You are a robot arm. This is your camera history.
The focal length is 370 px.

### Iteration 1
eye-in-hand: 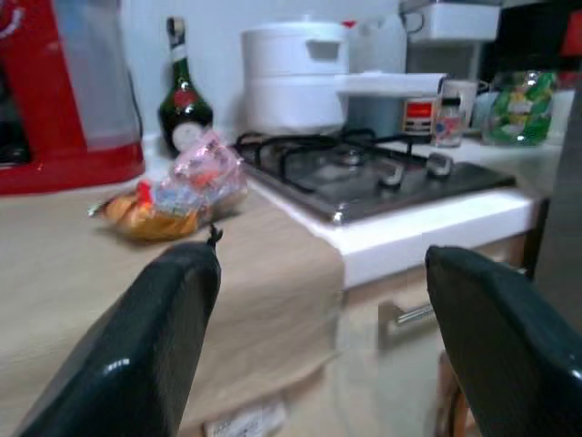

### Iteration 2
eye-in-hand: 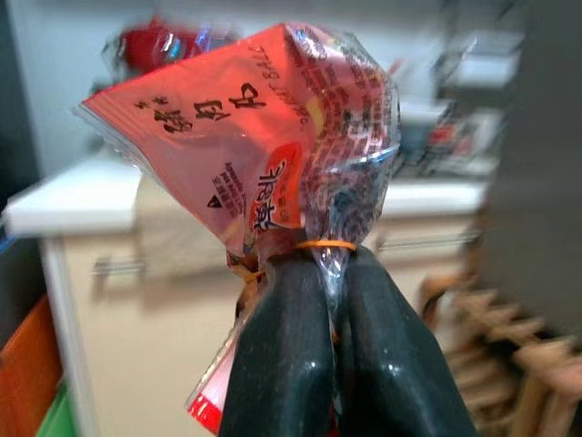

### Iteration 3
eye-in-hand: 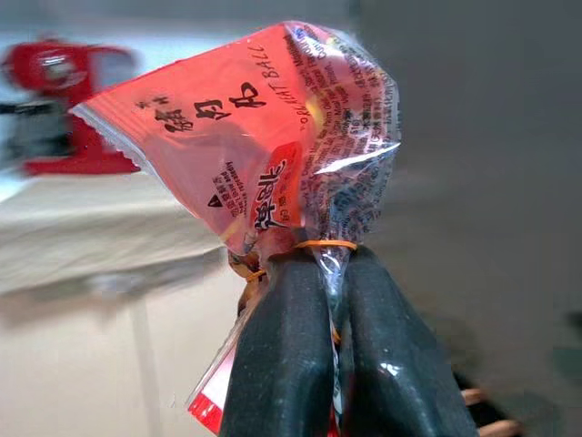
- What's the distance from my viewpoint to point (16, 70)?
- 31.6 in
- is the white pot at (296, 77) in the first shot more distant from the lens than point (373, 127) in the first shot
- No
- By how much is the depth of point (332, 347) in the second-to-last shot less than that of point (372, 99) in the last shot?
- 1.4 in
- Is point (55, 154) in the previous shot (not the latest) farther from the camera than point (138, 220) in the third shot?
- Yes
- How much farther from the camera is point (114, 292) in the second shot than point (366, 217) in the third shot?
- 16.0 in
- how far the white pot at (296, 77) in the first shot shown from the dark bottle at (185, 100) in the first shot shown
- 7.9 in
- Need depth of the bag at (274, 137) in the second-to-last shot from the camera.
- 3.9 in
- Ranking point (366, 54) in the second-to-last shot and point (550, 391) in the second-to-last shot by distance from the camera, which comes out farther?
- Point (550, 391) in the second-to-last shot
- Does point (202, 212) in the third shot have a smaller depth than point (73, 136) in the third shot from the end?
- Yes
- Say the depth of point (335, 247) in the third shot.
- 3.2 in
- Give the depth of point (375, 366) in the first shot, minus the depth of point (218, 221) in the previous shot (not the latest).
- 10.8 in
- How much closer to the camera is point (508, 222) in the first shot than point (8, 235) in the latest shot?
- 2.5 in
